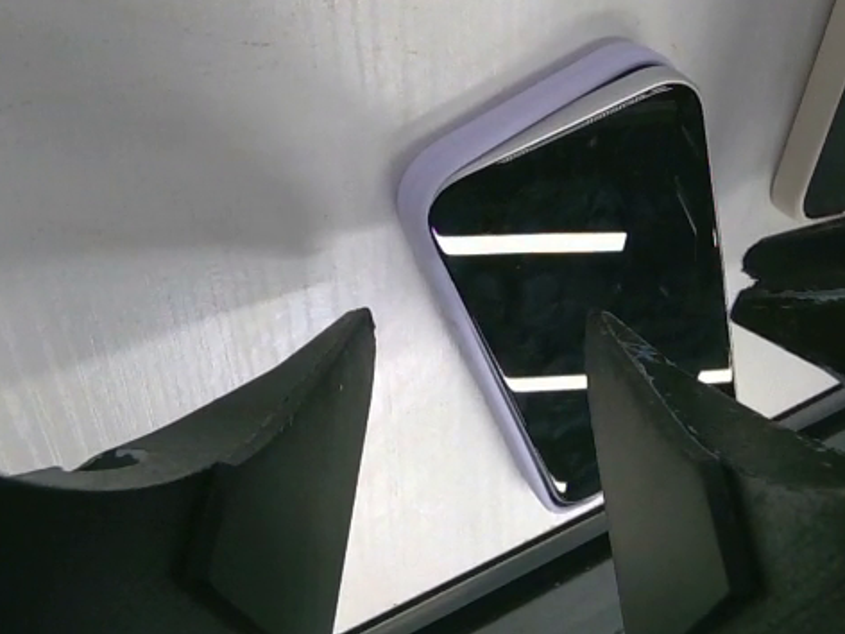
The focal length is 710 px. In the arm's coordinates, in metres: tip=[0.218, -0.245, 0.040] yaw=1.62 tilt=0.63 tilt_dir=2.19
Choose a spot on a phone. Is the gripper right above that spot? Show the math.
Phone: pixel (571, 214)
Where the gripper would land: (438, 284)
Gap right in the picture ≈ 0.034 m
Gap up in the picture ≈ 0.011 m
Picture right, in the arm's axes = (cos(yaw), sin(yaw)) = (cos(1.62), sin(1.62)) = (-0.049, 0.999)
Picture up, in the arm's axes = (-sin(yaw), cos(yaw)) = (-0.999, -0.049)
Move = gap right · picture right + gap up · picture up = 0.034 · (-0.049, 0.999) + 0.011 · (-0.999, -0.049) = (-0.013, 0.033) m
Goal = tip + move = (0.218, -0.245) + (-0.013, 0.033) = (0.205, -0.212) m
Distance to move = √((-0.013)² + 0.033²) = 0.035 m
Lined up (within 0.02 m)? 0.035 ≥ 0.02, so no
